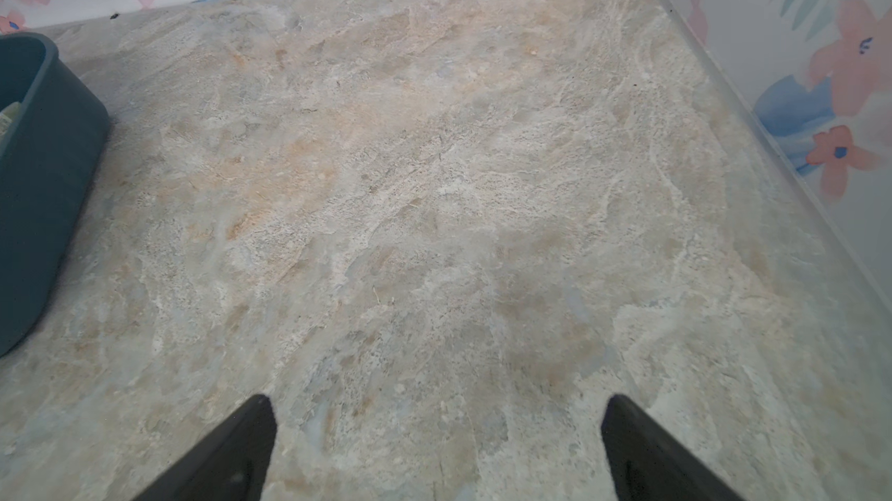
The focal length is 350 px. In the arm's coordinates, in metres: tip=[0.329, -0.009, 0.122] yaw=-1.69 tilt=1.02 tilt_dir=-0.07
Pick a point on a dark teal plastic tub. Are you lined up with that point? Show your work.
Dark teal plastic tub: pixel (41, 176)
Spot straight below the gripper: (459, 431)
Error right in the image ≈ -0.277 m
Error up in the image ≈ 0.136 m
Image right, in the arm's axes = (cos(yaw), sin(yaw)) = (cos(-1.69), sin(-1.69)) = (-0.119, -0.993)
Image up, in the arm's axes = (-sin(yaw), cos(yaw)) = (0.993, -0.119)
Move = error right × image right + error up × image up = -0.277 × (-0.119, -0.993) + 0.136 × (0.993, -0.119) = (0.168, 0.259) m
Goal = tip + move = (0.329, -0.009) + (0.168, 0.259) = (0.497, 0.250) m
Distance to move = √(0.168² + 0.259²) = 0.309 m
Lined up (within 0.02 m)? 0.309 ≥ 0.02, so no
